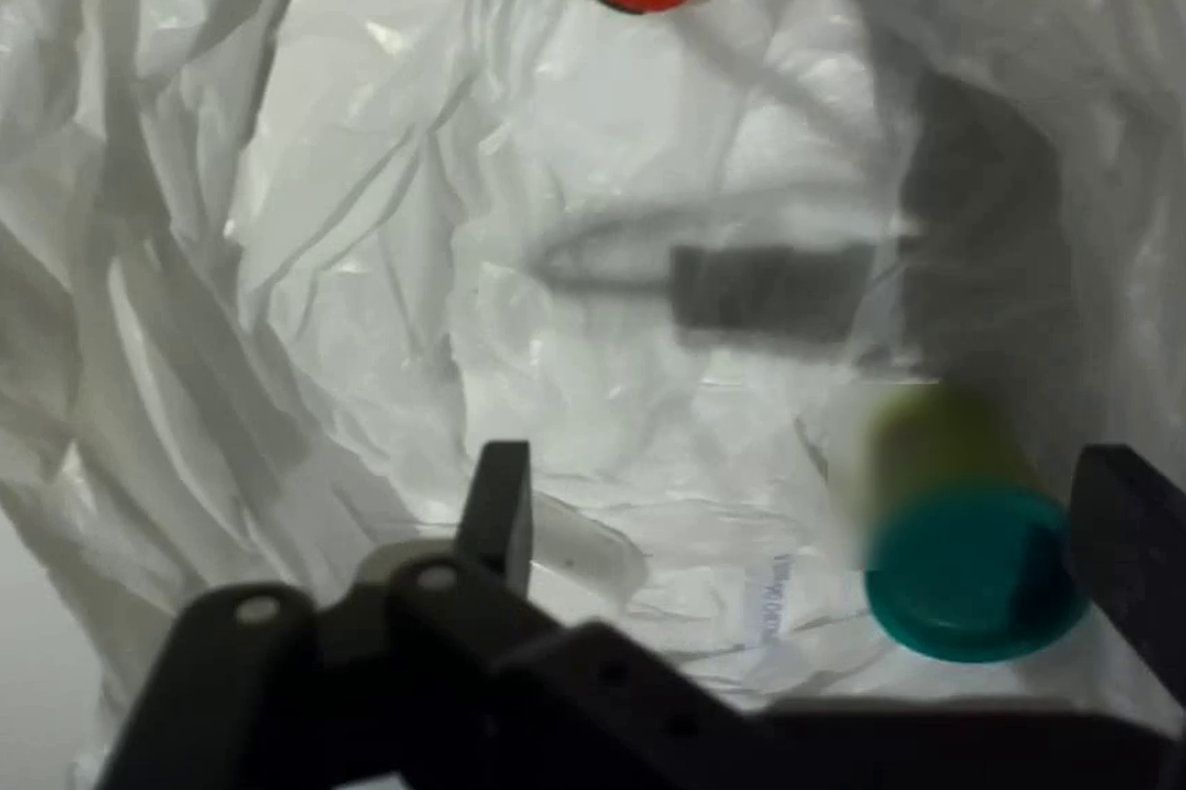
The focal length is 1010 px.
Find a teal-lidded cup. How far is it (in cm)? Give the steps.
Pixel: (972, 591)
Endpoints: (973, 393), (976, 662)
Span in pixels = sqrt((976 - 973)**2 + (662 - 393)**2) = 269 px
Physical span ~ 6.8 cm
Distance = focal length * physical span / span in pixels = 1010 * 6.8 / 269 = 25.5 cm
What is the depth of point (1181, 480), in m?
0.193
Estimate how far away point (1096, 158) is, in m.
0.180
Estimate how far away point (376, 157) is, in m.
0.247
